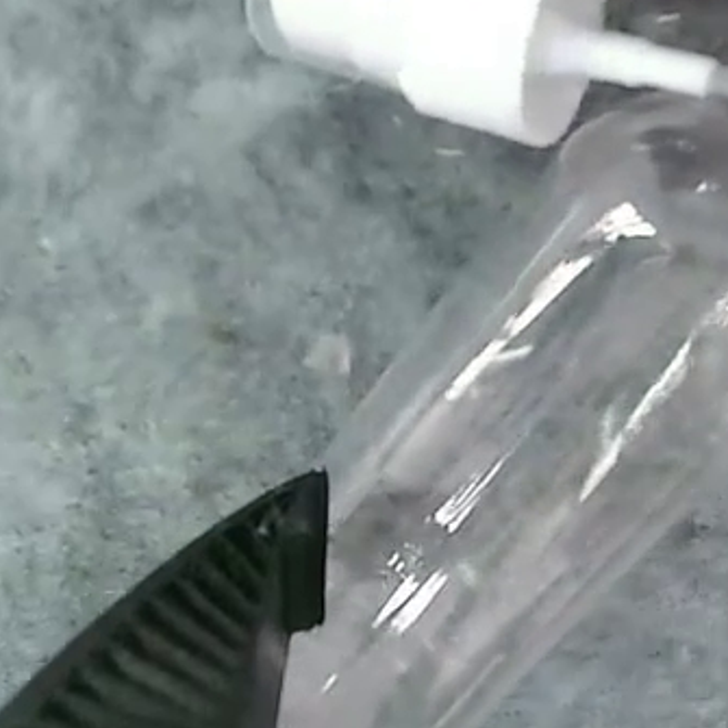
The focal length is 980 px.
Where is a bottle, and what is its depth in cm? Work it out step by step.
Position in the image: (609, 359)
Opposite edges: (434, 311), (688, 511)
Size in the image = sqrt((688 - 434)^2 + (511 - 311)^2) = 323 px
Real size ≈ 5.2 cm
Depth = focal length * real size / size in the image = 980 * 5.2 / 323 = 15.8 cm
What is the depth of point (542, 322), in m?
0.151
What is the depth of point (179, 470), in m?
0.171
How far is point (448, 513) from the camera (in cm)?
16.0
